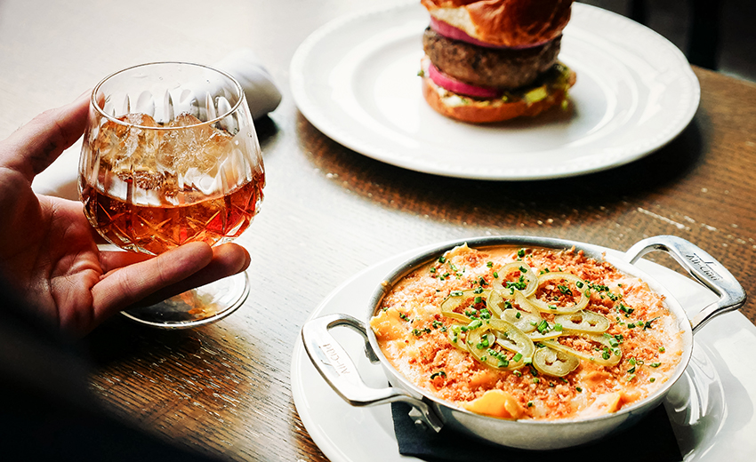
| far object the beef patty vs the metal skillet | beef patty |
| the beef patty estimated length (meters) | 0.100 |
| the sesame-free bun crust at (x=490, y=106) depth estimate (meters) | 0.775 |
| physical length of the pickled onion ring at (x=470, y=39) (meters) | 0.095 |
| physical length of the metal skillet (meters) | 0.204 |
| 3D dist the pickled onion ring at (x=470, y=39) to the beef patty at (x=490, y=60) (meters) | 0.024 |
